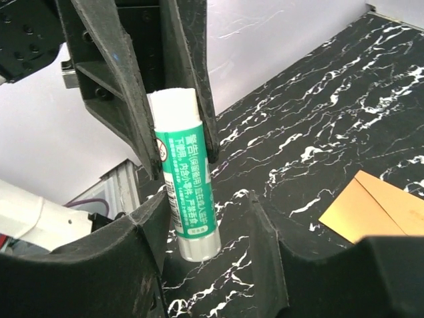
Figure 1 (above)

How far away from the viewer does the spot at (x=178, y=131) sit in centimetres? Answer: 11.0 cm
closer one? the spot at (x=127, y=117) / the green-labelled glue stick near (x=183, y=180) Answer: the green-labelled glue stick near (x=183, y=180)
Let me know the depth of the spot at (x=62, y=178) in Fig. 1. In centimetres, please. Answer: 75.4 cm
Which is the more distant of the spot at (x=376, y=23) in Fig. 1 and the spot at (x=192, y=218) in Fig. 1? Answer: the spot at (x=376, y=23) in Fig. 1
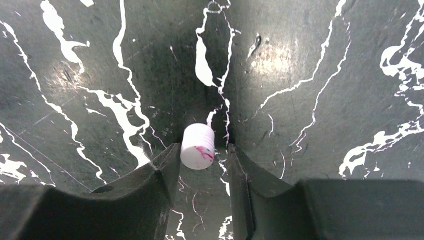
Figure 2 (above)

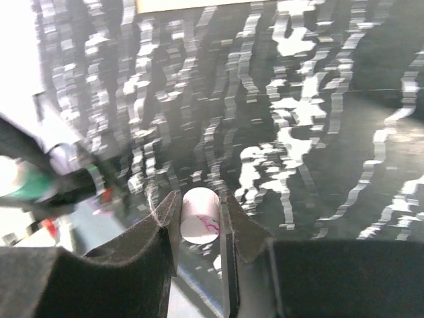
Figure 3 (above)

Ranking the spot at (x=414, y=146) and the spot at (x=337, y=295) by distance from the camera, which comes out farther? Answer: the spot at (x=414, y=146)
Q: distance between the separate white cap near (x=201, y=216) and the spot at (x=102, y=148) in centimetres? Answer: 45.7 cm
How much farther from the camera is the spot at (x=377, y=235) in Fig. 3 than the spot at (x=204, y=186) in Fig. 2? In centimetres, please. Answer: 5.4 cm
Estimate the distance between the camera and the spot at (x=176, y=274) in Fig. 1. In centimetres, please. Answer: 51.4 cm
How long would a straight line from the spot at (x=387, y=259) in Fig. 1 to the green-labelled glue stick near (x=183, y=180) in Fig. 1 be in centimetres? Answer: 9.3 cm
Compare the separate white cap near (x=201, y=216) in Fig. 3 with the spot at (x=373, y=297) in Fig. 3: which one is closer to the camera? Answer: the spot at (x=373, y=297) in Fig. 3
